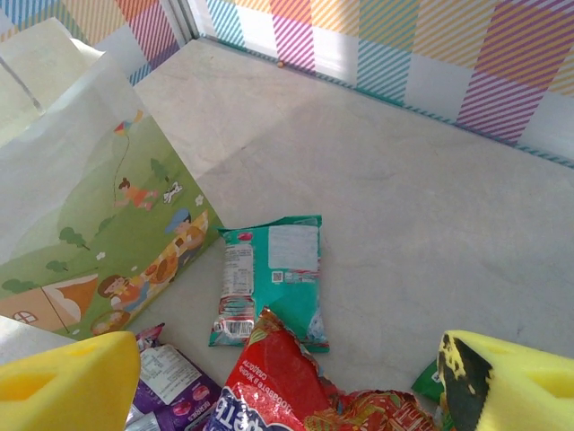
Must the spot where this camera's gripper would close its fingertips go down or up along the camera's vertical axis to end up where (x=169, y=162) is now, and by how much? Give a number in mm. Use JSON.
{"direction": "up", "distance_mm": 88}

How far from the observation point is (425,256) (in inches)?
16.45

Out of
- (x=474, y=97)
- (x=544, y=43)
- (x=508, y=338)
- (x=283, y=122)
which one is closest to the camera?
(x=508, y=338)

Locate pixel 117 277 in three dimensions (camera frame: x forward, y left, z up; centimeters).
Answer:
(35.4, 16.7, -6.1)

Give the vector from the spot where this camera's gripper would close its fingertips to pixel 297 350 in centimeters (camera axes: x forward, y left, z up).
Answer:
(23.0, -1.2, -8.8)

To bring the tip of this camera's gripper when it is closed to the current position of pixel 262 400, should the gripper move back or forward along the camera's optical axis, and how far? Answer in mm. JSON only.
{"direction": "forward", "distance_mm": 185}

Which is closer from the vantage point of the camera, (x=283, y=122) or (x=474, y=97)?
(x=474, y=97)

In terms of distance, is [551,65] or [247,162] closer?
[551,65]

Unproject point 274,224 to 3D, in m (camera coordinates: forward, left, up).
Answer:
(0.422, 0.009, -0.009)

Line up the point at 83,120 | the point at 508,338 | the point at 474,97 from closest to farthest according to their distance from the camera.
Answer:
the point at 83,120
the point at 508,338
the point at 474,97

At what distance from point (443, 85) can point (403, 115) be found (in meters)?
0.068

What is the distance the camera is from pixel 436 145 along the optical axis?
50.3 centimetres

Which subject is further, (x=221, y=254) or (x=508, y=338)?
(x=221, y=254)

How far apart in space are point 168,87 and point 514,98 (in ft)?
1.892

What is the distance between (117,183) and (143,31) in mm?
579

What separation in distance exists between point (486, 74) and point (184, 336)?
0.501m

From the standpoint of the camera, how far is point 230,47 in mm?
746

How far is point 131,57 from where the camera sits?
73.2cm

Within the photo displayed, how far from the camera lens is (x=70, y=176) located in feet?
0.839

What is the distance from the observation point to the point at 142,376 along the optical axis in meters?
0.346

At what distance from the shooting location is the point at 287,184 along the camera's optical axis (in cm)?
50.7

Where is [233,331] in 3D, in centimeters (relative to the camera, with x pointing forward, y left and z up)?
(38.1, 5.3, -12.5)

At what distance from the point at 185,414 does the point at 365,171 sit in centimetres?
36.8

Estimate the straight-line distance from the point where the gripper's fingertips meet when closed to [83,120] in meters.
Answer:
0.236

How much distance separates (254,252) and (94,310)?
0.176 meters

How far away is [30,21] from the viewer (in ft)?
1.879

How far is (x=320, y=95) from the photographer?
59.7 centimetres
